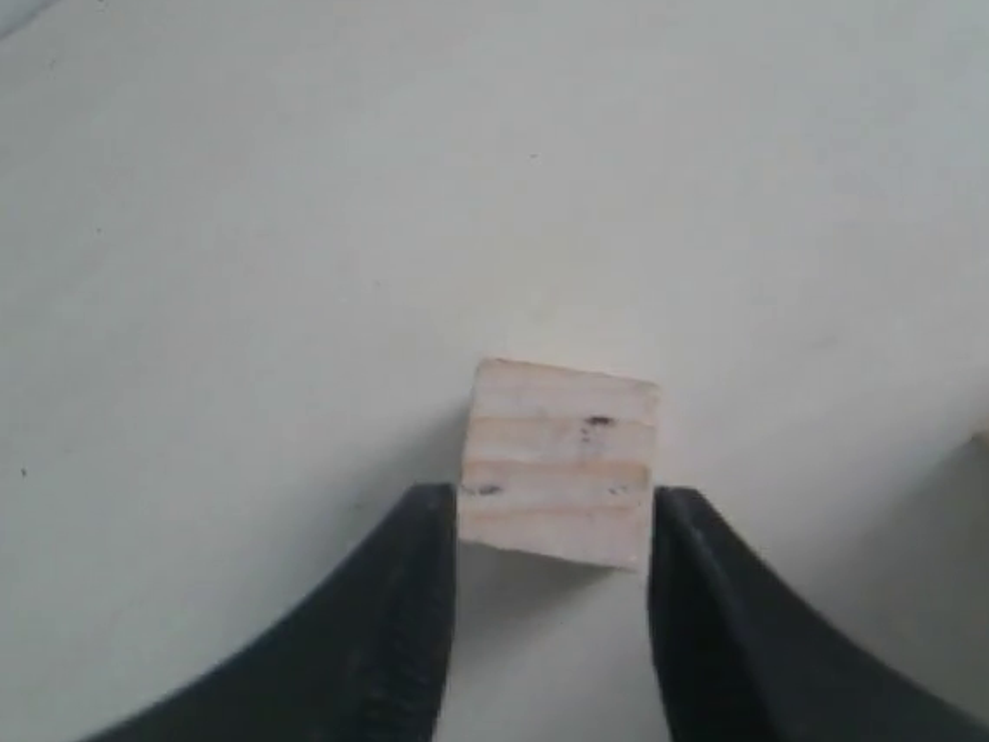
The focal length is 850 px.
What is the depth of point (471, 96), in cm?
30.2
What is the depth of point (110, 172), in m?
0.315
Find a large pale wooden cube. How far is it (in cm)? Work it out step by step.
Location: (561, 439)
Edge pixels: (466, 450), (652, 476)
Size in the image = √((652 - 466)² + (476 - 450)²) = 188 px
Real size ≈ 4.9 cm
Depth = focal length · real size / size in the image = 850 · 4.9 / 188 = 22.2 cm
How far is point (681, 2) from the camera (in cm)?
29.9
